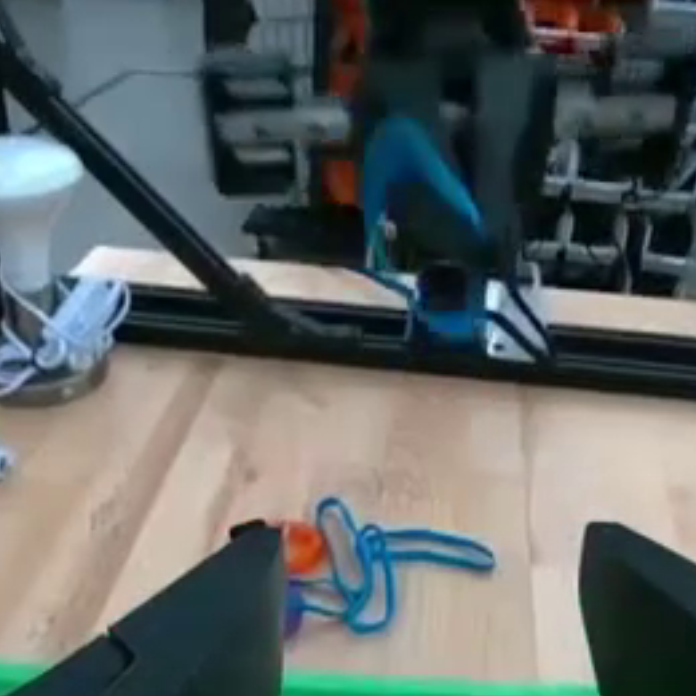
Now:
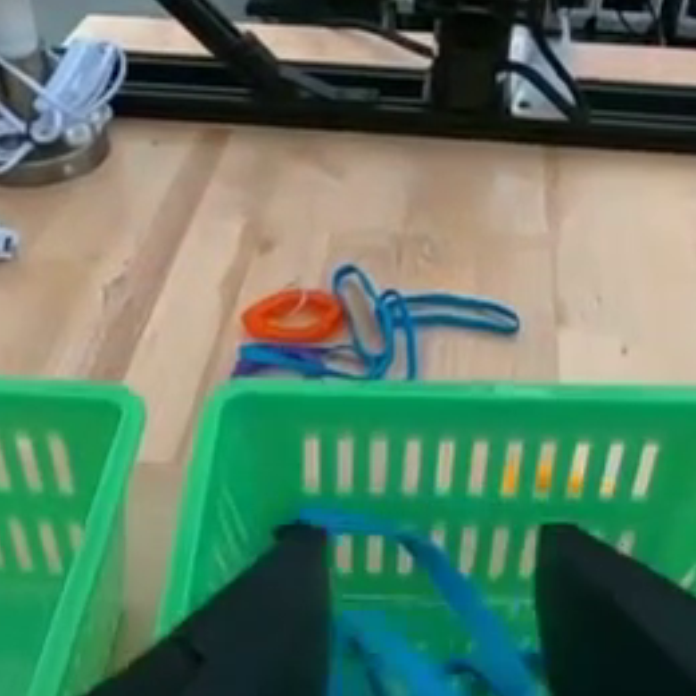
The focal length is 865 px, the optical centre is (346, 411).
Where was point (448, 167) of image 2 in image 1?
[428, 402]
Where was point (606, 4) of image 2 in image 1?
[575, 238]
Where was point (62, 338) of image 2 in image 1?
[48, 561]
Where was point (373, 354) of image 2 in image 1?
[351, 589]
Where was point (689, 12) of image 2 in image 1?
[651, 248]
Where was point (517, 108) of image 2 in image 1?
[492, 350]
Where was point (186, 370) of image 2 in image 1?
hidden
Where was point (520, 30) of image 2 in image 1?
[494, 283]
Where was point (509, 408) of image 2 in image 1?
out of view
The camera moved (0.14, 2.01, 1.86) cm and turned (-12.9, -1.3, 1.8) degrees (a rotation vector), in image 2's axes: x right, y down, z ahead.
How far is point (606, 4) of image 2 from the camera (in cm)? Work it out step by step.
Same point in image 1: (575, 238)
Lens distortion: small
Corrected for the turn = (575, 238) rotated by (12.9, 1.3, -1.8) degrees = (605, 12)
Shift in y = 12 - 4 = 8 px, too small to triangulate
Estimated depth ≈ 214.0 cm
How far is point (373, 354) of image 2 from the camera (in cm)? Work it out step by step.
Same point in image 1: (351, 589)
Lens distortion: small
Corrected for the turn = (351, 589) rotated by (12.9, 1.3, -1.8) degrees = (373, 391)
Shift in y = 391 - 354 = 37 px
Pixels from centre = 391 - 411 = -20 px
Depth = (focal length · move down - pixels from centre · move ahead) / shift = (865 · 2.01 - (-20) · 1.86) / 37 = (1738.65 - (-37.2)) / 37 = 1775.85 / 37 = 48.0 cm
